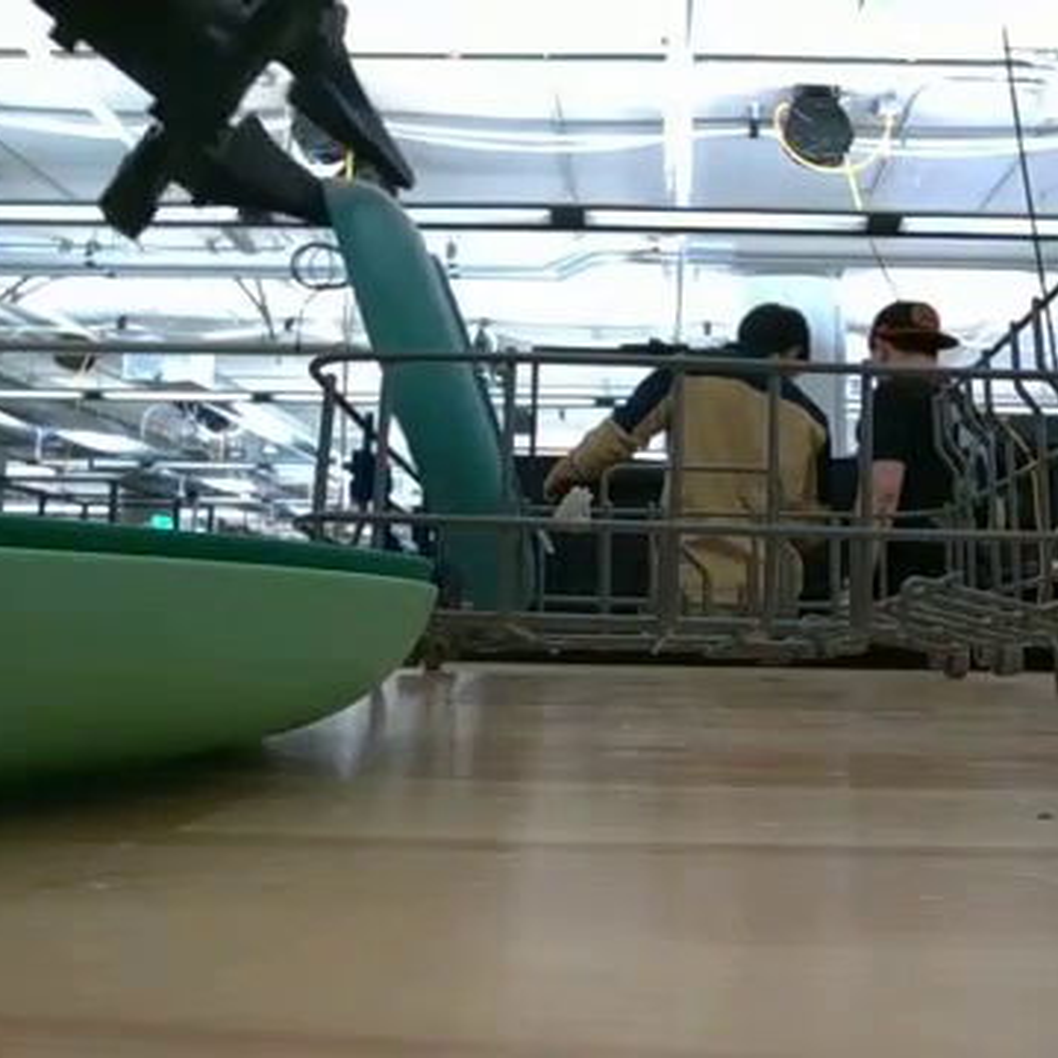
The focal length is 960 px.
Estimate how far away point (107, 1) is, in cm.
37.4
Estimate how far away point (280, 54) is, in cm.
40.8
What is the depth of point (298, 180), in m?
0.462
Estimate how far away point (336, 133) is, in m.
0.424
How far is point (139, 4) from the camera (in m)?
0.378
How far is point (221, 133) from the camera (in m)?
0.443
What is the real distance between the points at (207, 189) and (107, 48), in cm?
6.4
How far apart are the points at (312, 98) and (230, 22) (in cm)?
4.3
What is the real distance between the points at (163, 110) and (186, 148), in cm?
2.3
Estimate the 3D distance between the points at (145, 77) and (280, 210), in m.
0.075
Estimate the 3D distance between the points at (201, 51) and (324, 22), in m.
0.055
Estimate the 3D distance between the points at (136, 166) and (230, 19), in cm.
8.3
